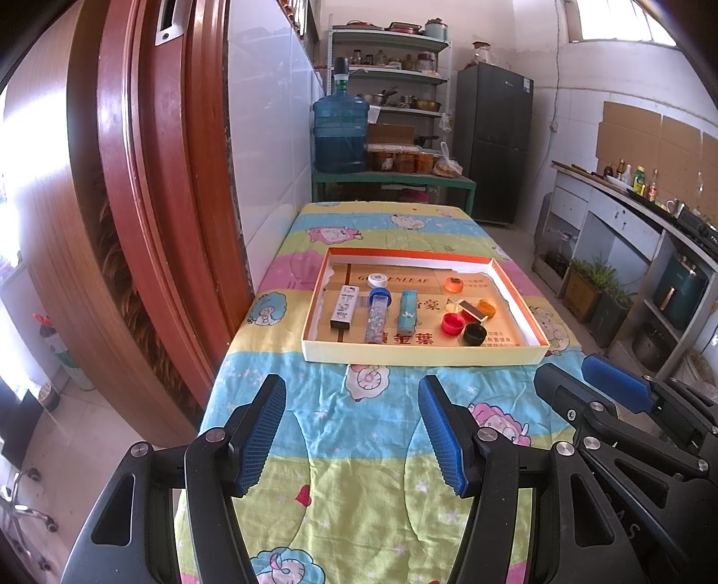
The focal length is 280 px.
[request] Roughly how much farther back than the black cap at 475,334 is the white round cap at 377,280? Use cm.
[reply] 7.2
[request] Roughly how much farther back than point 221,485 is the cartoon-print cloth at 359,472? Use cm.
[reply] 15.1
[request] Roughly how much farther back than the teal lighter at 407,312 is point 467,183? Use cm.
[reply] 84.1
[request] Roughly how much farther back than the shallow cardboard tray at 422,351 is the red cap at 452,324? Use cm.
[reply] 7.0
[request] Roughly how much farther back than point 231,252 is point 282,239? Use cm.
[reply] 26.3
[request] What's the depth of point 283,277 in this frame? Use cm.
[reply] 44.7
